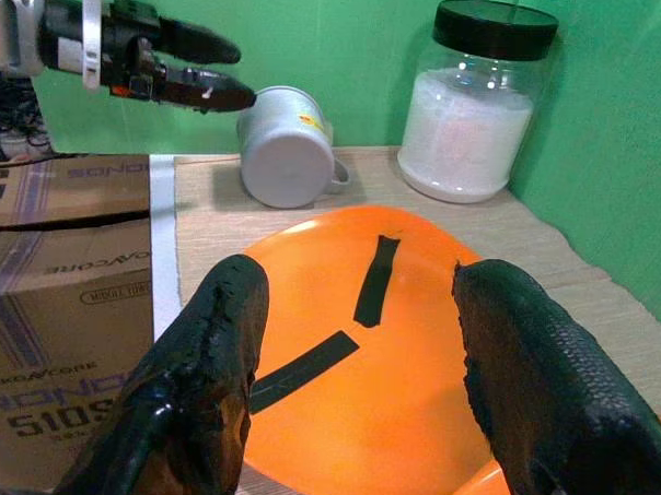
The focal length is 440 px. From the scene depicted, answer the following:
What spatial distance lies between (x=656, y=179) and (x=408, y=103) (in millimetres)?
242

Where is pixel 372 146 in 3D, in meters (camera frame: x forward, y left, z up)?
(0.495, -0.047, 0.112)

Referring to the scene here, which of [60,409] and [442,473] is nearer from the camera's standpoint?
[442,473]

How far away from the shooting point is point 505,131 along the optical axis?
0.386m

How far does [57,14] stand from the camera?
0.273 m

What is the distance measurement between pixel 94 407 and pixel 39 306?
0.220m

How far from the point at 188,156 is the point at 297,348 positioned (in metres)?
0.268

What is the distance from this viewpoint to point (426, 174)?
1.402ft

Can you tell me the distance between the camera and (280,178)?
1.233ft

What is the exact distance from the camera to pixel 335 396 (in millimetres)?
253

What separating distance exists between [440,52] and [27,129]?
3.507ft

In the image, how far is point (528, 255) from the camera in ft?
1.223

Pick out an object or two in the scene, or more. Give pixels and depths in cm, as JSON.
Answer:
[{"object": "big orange plate", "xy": [386, 367], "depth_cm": 27.0}]

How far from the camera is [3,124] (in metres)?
1.056

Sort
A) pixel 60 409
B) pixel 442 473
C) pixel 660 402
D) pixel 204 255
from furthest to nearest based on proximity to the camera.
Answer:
pixel 60 409 > pixel 204 255 > pixel 660 402 > pixel 442 473

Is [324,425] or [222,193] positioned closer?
[324,425]

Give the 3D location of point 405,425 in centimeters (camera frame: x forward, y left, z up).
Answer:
(24.1, -4.0, -9.6)

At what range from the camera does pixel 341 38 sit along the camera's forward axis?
0.427m
